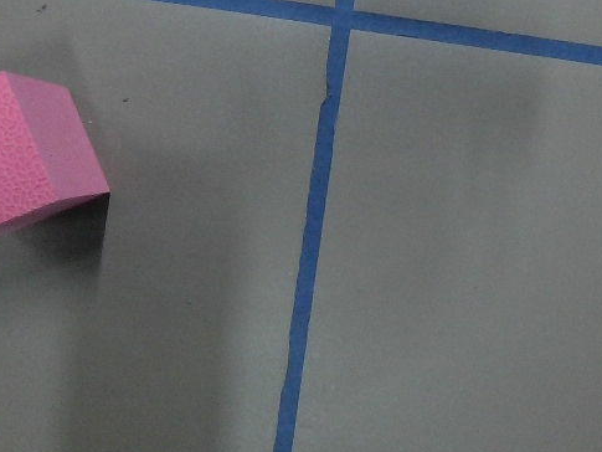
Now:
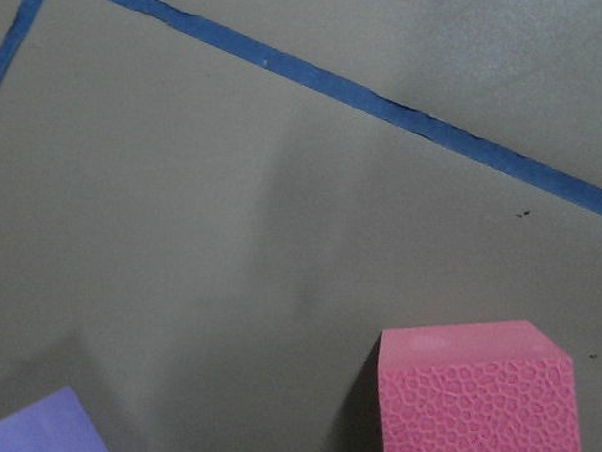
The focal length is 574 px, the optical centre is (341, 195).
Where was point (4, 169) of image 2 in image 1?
out of view
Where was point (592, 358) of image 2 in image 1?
[125, 102]
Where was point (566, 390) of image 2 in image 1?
[12, 97]
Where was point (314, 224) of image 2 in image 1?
out of view
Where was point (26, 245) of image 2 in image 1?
out of view
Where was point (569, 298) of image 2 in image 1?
[95, 63]
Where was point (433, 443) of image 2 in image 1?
out of view
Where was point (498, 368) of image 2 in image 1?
out of view
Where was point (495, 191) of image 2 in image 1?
out of view
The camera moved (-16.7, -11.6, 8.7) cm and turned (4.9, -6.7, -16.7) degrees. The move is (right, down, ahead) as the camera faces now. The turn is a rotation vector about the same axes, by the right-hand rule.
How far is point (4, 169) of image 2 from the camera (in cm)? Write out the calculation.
Match in image 1: out of view, so can't triangulate
Estimated depth ≈ 26.2 cm
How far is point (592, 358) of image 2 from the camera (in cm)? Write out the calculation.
Match in image 1: (125, 102)
Lens distortion: small
Without the rotation = (125, 102) rotated by (-4.9, 6.7, 16.7) degrees = (227, 108)
Parallax in x = 227 - 592 = -365 px
Pixels from centre = 227 - 341 = -114 px
Depth = (focal length * move right - pixels from centre * move ahead) / parallax = (574 * (-16.7) - (-114) * 8.7) / (-365) = (-9585.8 - (-991.8)) / (-365) = -8594 / (-365) = 23.5 cm
